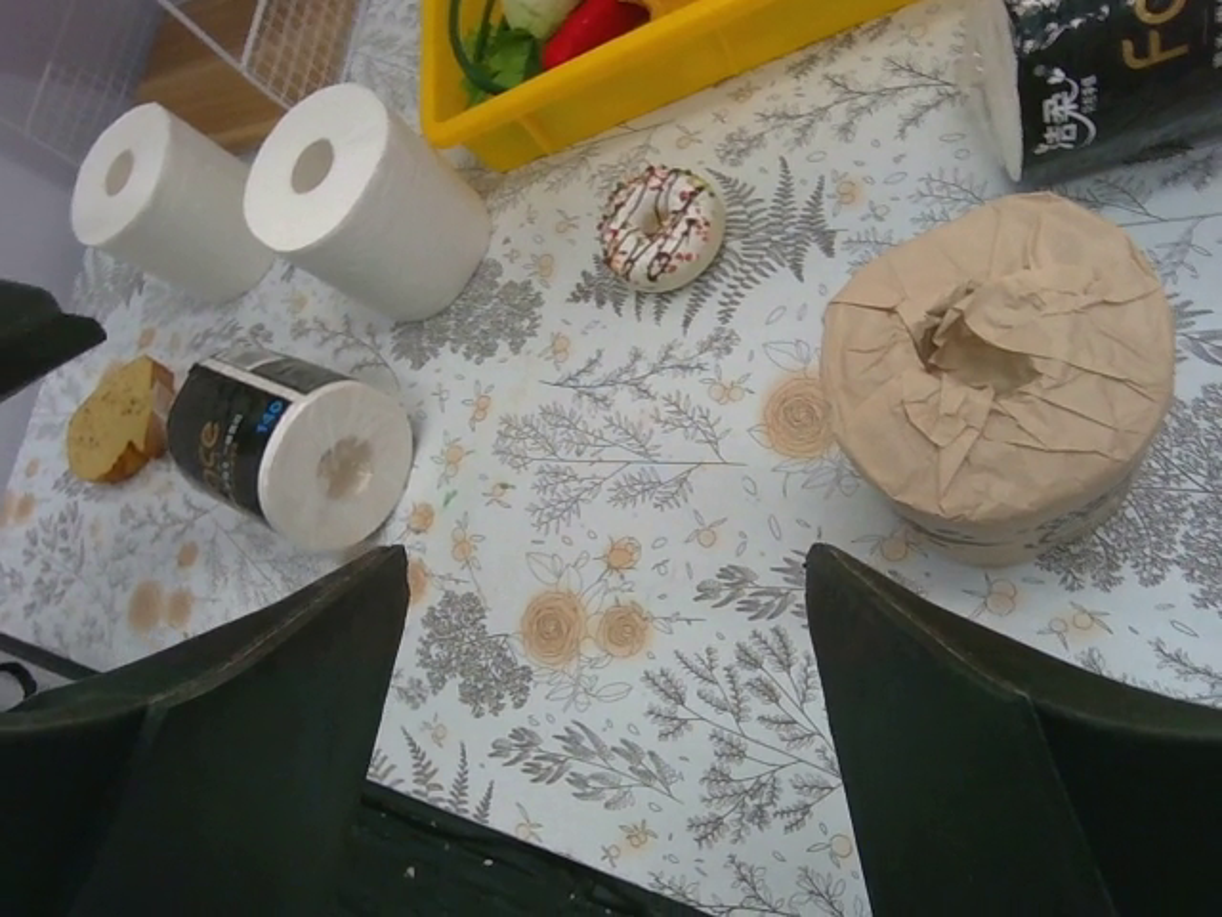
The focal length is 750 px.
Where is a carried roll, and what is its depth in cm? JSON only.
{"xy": [291, 440], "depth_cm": 39.4}
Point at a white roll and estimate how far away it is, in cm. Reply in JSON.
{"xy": [354, 199], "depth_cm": 40.4}
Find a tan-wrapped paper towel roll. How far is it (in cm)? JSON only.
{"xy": [999, 354], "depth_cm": 23.4}
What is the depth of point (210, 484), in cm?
42.5
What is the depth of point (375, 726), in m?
0.129
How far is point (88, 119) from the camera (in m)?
0.760
